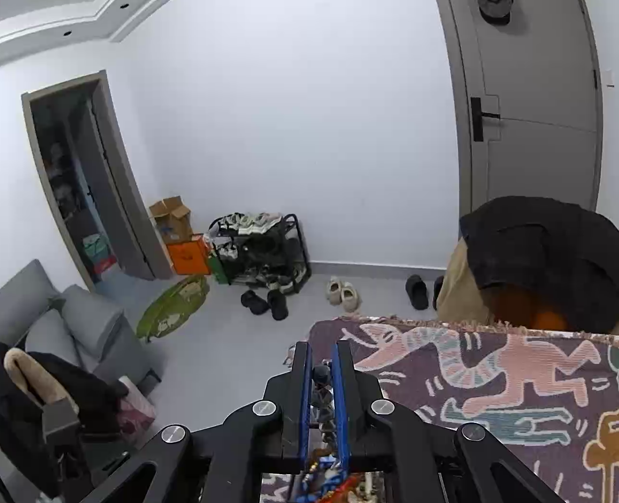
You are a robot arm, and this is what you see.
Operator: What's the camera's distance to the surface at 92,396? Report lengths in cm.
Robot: 74.5 cm
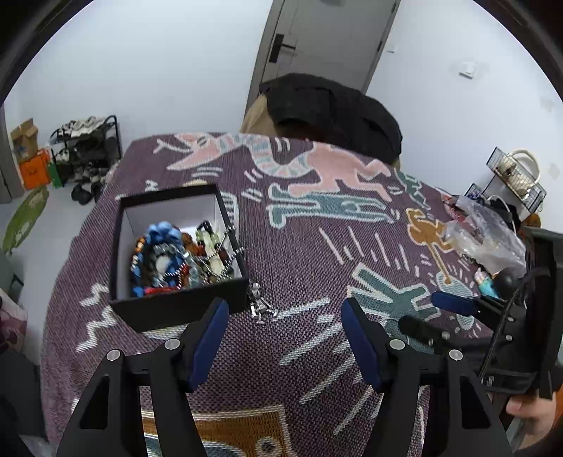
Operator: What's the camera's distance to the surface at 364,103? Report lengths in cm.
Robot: 55.2 cm
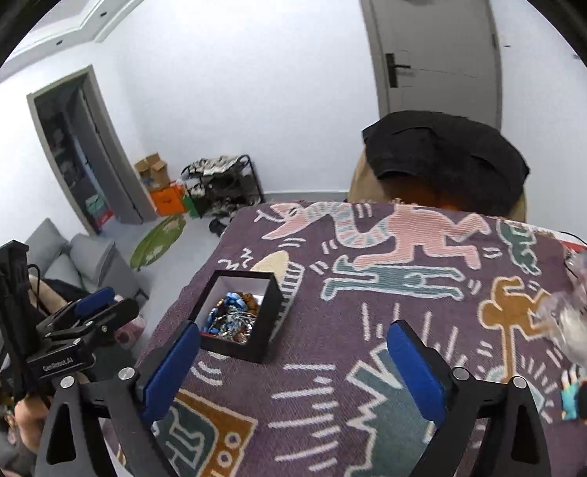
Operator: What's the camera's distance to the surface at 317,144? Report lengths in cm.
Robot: 166.1 cm
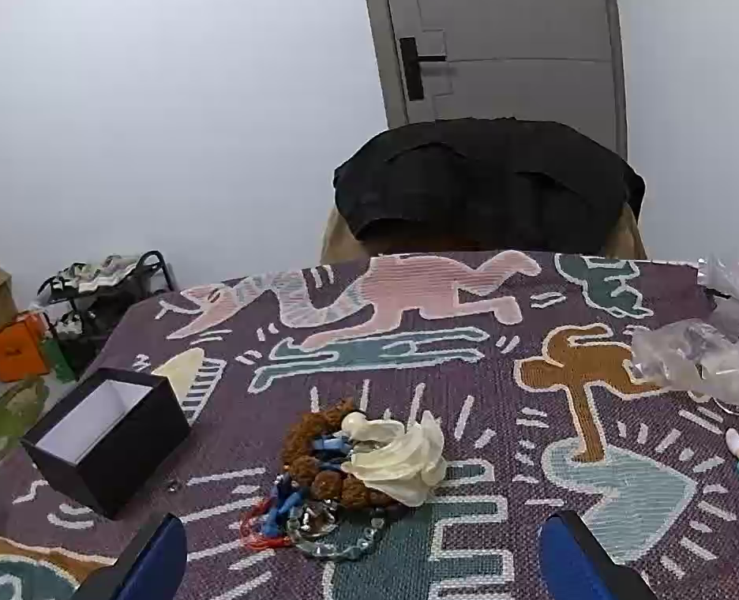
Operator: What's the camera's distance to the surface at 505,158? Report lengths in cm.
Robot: 73.8 cm
